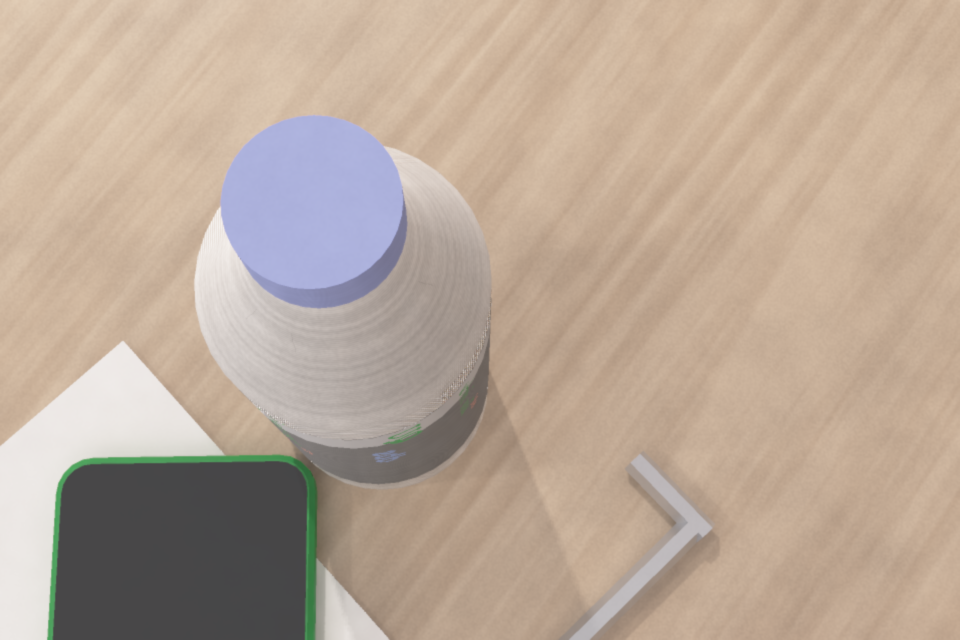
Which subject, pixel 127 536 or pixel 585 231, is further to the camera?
pixel 585 231

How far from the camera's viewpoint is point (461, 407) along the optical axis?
11.85 inches

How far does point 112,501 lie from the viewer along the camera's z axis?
36.0 cm

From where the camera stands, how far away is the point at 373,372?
9.69 inches

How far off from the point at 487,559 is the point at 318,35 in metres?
0.166

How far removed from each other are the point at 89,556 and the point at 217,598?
0.037 m

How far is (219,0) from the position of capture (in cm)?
40.5

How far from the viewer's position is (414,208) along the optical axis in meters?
0.242

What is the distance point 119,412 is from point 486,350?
0.432 feet

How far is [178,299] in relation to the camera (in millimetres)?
383

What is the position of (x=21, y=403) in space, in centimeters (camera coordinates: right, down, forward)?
(-13.1, 2.4, 37.6)

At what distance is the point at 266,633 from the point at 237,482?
4.2cm

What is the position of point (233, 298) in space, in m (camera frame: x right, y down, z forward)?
(-0.046, -0.004, 0.244)

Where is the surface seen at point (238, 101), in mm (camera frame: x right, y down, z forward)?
(-73, -66, 397)

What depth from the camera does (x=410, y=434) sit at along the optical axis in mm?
285

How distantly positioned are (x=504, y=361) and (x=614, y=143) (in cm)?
7.5

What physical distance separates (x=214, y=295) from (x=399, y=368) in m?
0.039

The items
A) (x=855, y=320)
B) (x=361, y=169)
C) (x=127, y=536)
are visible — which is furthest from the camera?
(x=855, y=320)

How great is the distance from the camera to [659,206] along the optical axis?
15.34 inches

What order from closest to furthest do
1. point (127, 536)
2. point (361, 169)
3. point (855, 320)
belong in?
point (361, 169)
point (127, 536)
point (855, 320)

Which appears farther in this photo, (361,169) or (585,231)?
(585,231)

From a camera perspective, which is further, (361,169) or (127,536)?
(127,536)

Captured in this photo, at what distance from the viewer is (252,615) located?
0.353m
